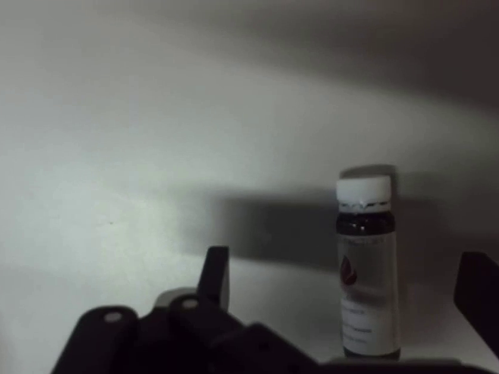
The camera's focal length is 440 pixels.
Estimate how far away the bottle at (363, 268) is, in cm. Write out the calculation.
Physical size ≈ 2.2 cm
Endpoints: (339, 269), (395, 267)
Size in pixels = √((395 − 339)² + (269 − 267)²) = 56 px
Distance = focal length × physical size / size in pixels = 440 × 2.2 / 56 = 17.3 cm
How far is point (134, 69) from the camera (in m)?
0.184
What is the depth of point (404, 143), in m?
0.186
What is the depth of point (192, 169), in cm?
19.0
